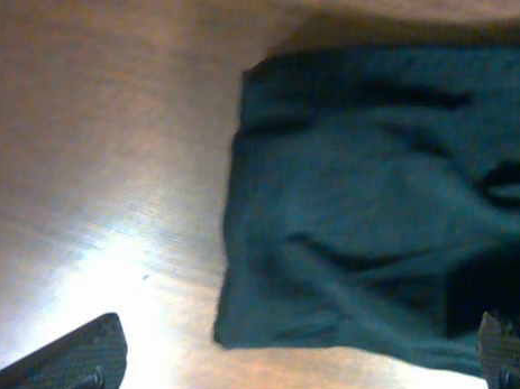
What's the straight-line gap from fingertip to the black garment seen at (446, 190)? Roughly is fine.

~0.13 m

